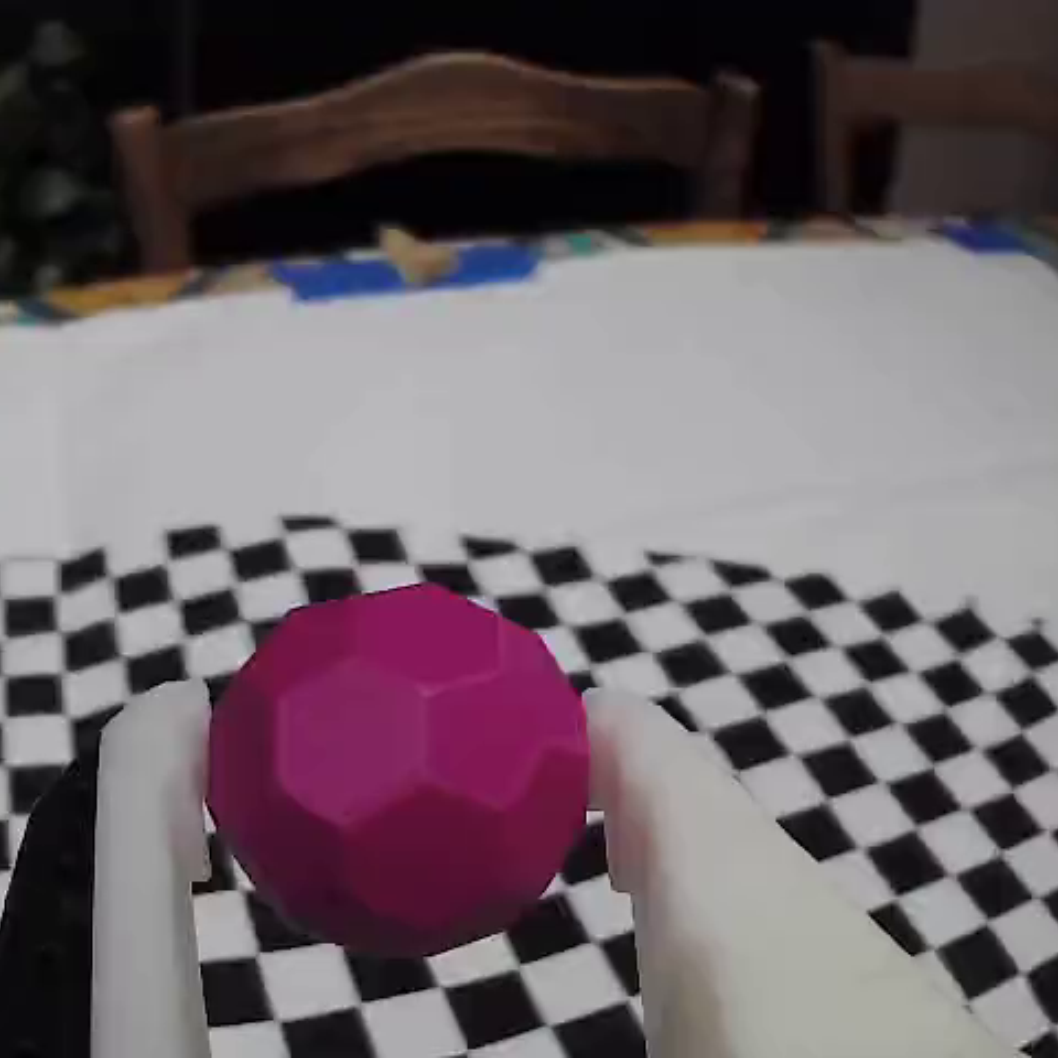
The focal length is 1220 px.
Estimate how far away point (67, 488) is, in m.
0.436
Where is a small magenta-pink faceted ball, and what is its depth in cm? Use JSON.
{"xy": [402, 748], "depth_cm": 10.4}
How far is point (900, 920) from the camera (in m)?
0.284
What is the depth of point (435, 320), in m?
0.562
